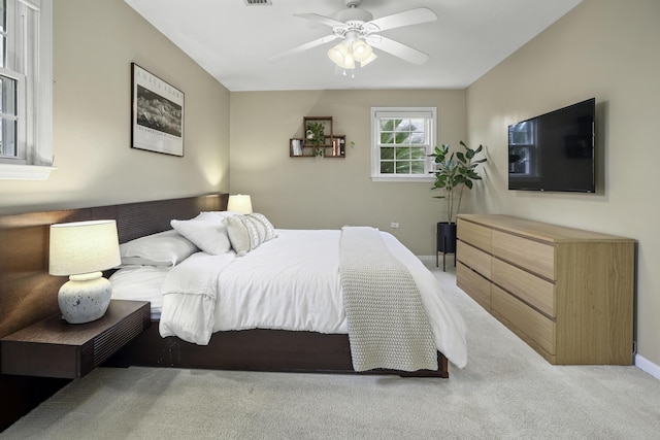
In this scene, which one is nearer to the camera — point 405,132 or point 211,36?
point 211,36

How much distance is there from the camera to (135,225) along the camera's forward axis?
272cm

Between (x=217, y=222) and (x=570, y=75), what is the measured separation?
3.24 metres

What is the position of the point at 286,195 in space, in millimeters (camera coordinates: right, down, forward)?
(-666, -376, 5262)

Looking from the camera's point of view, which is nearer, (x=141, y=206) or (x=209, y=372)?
(x=209, y=372)

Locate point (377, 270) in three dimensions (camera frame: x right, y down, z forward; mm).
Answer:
(298, 314, 2148)

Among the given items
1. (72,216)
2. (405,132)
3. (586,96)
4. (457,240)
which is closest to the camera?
(72,216)

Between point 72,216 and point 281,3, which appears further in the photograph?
point 281,3

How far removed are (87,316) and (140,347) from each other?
51cm

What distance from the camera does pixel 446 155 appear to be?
5109mm

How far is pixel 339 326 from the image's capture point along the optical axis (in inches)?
81.5

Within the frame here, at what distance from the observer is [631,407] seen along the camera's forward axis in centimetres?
184

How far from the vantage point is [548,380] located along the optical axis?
212 cm

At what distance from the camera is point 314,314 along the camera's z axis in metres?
2.08

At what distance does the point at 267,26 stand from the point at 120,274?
2418 millimetres

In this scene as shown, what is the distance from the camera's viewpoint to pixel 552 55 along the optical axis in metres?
3.12

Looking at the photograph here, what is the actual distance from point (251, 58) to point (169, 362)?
322 cm

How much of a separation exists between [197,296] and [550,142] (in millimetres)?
3023

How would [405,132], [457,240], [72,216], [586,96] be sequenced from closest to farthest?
[72,216], [586,96], [457,240], [405,132]

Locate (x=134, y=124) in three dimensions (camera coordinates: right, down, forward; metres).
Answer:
(-1.60, -0.79, 2.84)

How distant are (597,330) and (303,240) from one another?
7.76 feet

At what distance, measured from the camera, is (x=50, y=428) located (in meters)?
1.68

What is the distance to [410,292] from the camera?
2.05 meters
